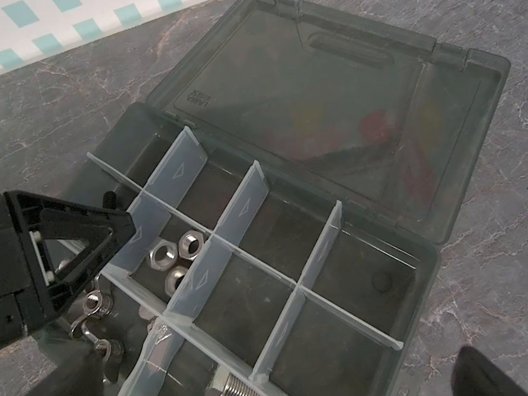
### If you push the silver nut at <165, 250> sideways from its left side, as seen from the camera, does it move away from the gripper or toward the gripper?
Toward the gripper

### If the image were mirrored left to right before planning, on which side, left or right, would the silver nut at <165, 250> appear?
Right

